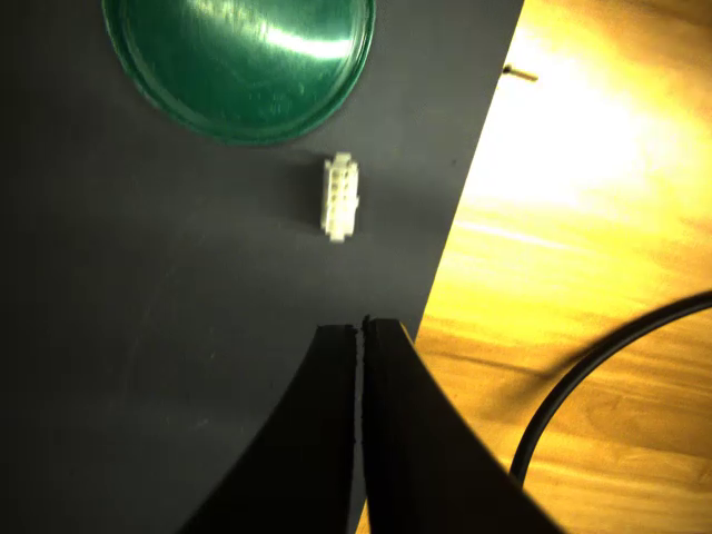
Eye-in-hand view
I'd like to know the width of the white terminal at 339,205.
1.2cm
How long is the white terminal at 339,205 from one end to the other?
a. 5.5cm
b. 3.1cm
b
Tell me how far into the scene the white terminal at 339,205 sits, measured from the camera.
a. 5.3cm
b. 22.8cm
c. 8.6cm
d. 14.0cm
b
